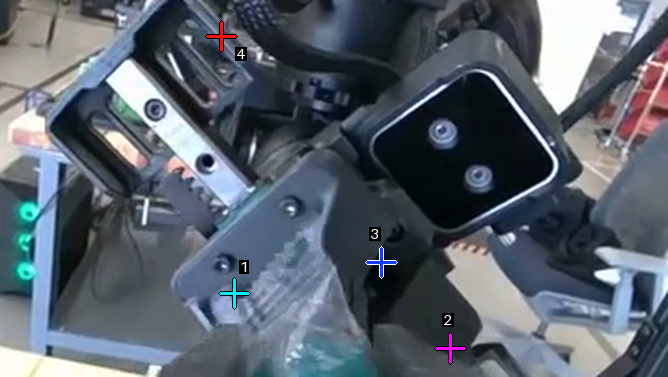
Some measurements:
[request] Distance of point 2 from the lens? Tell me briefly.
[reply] Maybe 17.5 cm.
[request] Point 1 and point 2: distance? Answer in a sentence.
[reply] It's about 6.4 cm.
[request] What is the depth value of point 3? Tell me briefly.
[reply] Maybe 18.1 cm.
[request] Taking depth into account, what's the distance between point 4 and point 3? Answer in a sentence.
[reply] They're about 7.9 cm apart.
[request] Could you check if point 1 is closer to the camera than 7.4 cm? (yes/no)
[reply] no
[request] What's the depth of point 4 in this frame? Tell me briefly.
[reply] Depth: 16.8 cm.
